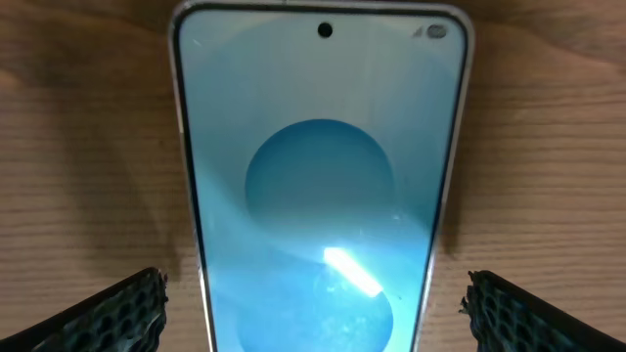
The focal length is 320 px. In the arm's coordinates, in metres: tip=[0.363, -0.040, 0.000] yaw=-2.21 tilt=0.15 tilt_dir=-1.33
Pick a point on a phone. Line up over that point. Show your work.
Phone: pixel (323, 83)
Where the gripper would land: (312, 286)
Gap right in the image ≈ 0.002 m
Gap up in the image ≈ 0.059 m
Image right, in the arm's axes = (cos(yaw), sin(yaw)) = (cos(-2.21), sin(-2.21)) = (-0.597, -0.803)
Image up, in the arm's axes = (-sin(yaw), cos(yaw)) = (0.803, -0.597)
Move = gap right × image right + gap up × image up = 0.002 × (-0.597, -0.803) + 0.059 × (0.803, -0.597) = (0.046, -0.037) m
Goal = tip + move = (0.363, -0.040) + (0.046, -0.037) = (0.409, -0.077) m
Length of the move = √(0.046² + (-0.037)²) = 0.059 m
Lined up before the move (within 0.02 m)? 0.059 ≥ 0.02, so no
